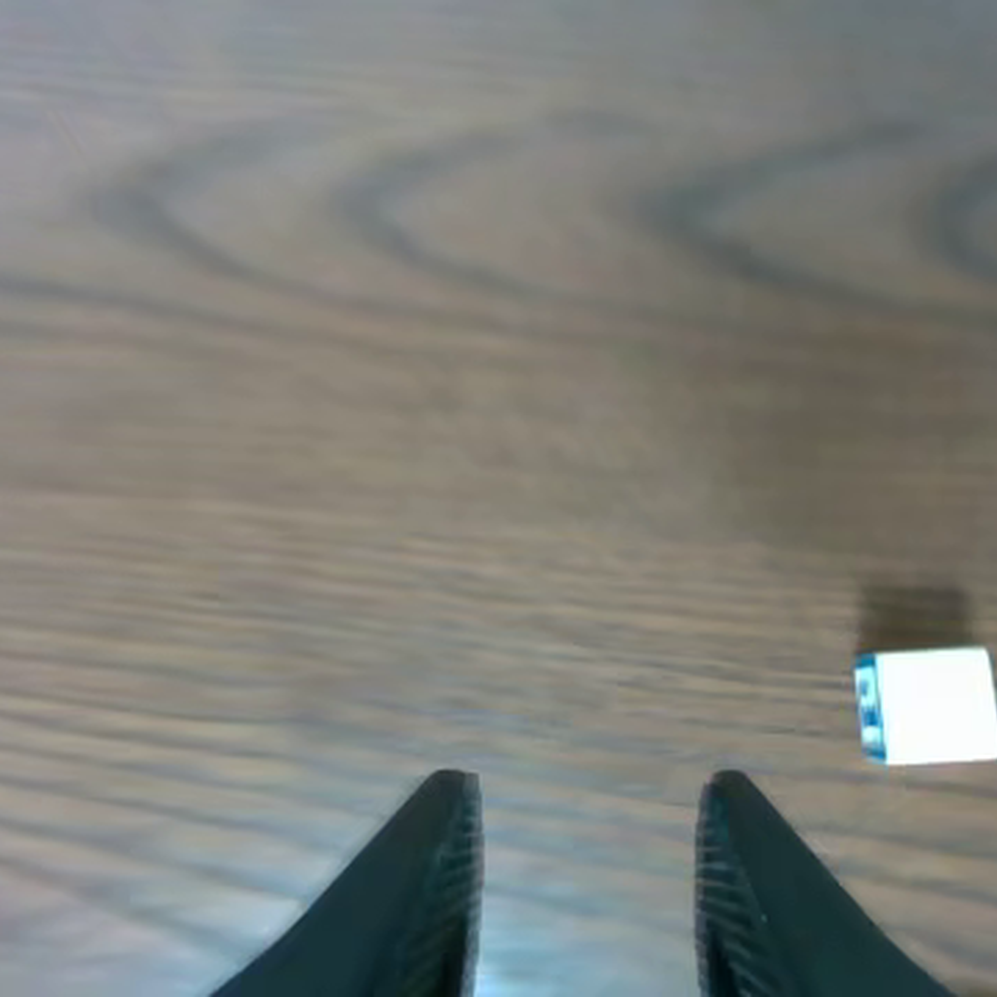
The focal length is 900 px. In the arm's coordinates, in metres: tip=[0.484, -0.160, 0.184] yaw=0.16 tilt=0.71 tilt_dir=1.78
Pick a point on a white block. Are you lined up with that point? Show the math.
White block: pixel (926, 696)
Spot straight below the gripper: (602, 762)
Error right in the image ≈ 0.090 m
Error up in the image ≈ 0.019 m
Image right, in the arm's axes = (cos(yaw), sin(yaw)) = (cos(0.16), sin(0.16)) = (0.987, 0.159)
Image up, in the arm's axes = (-sin(yaw), cos(yaw)) = (-0.159, 0.987)
Move = error right · image right + error up · image up = 0.090 · (0.987, 0.159) + 0.019 · (-0.159, 0.987) = (0.086, 0.033) m
Goal = tip + move = (0.484, -0.160) + (0.086, 0.033) = (0.570, -0.127) m
Length of the move = √(0.086² + 0.033²) = 0.092 m
Lined up (within 0.02 m)? 0.092 ≥ 0.02, so no
